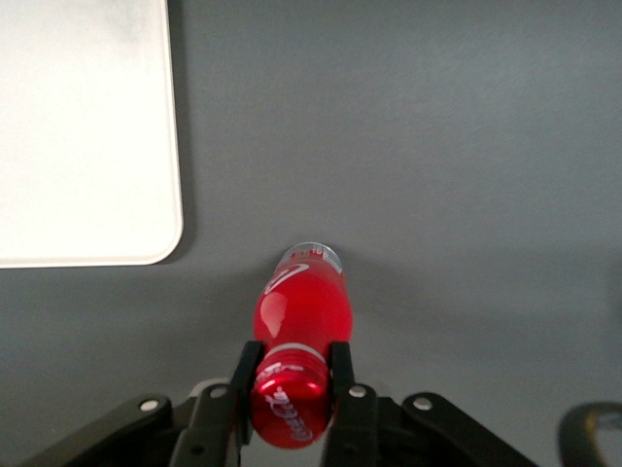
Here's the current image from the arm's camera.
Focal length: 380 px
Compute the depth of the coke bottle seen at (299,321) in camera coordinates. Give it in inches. about 6.1 in
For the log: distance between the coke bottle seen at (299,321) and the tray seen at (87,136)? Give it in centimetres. about 25.5 cm
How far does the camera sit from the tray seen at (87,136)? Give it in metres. about 0.299 m
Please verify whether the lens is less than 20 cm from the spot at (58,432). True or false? false
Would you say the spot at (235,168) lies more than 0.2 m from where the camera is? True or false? true
